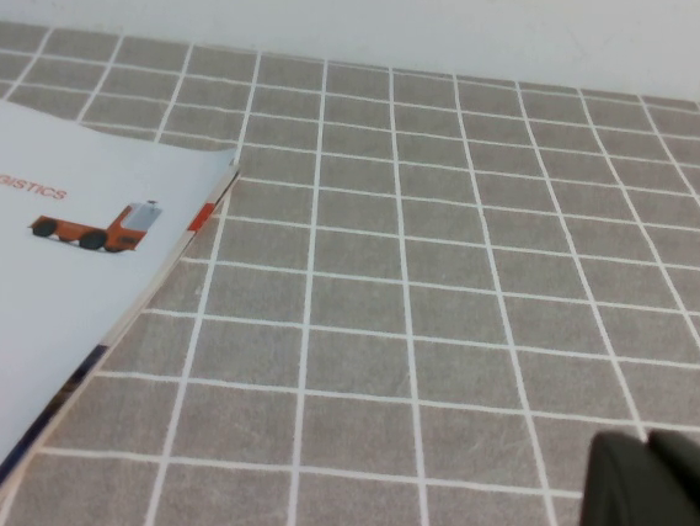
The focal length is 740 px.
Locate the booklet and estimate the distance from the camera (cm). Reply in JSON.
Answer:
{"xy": [53, 271], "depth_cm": 34.0}

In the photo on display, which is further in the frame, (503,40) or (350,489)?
(503,40)

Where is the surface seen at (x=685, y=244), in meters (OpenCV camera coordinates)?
(0.192, -0.010, 0.433)

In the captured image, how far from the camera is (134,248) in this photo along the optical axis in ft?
1.186

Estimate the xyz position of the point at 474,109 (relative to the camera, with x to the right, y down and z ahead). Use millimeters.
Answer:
(87, -108, 531)

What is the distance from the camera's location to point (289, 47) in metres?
0.551

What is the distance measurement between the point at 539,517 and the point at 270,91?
33.7cm

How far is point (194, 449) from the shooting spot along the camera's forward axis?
0.916 ft

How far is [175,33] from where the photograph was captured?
1.777 ft

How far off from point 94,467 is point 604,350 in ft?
0.758

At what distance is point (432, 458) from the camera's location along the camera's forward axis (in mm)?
290

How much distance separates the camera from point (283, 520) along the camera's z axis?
0.261 m

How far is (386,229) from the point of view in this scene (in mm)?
406

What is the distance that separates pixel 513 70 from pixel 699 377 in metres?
0.296

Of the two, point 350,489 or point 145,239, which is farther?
point 145,239

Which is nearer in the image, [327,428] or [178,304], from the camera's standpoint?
[327,428]

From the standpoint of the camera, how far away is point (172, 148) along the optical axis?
17.17 inches

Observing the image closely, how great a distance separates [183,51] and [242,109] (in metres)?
0.083
